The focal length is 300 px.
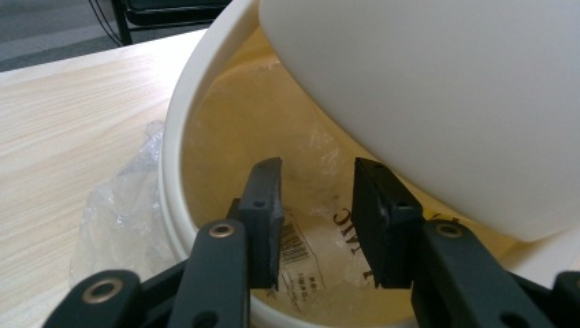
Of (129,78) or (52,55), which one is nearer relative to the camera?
(129,78)

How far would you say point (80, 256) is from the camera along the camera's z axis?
7.75 inches

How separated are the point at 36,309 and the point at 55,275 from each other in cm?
2.0

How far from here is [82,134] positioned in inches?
9.89

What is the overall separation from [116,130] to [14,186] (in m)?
0.081

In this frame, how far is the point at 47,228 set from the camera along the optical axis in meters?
0.203

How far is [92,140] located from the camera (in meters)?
0.250

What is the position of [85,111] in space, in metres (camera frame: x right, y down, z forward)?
(-0.184, -0.047, 0.266)

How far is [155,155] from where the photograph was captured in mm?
252

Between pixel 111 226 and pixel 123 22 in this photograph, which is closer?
pixel 111 226

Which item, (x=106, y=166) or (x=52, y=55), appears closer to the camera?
(x=106, y=166)

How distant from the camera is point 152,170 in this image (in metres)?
0.243

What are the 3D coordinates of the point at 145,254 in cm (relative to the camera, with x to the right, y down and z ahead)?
(-9.8, 6.3, 20.3)

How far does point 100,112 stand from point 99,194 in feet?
0.286

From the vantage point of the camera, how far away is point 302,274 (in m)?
0.205

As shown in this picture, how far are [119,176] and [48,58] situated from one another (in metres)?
1.295

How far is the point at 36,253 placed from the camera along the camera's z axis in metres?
0.193
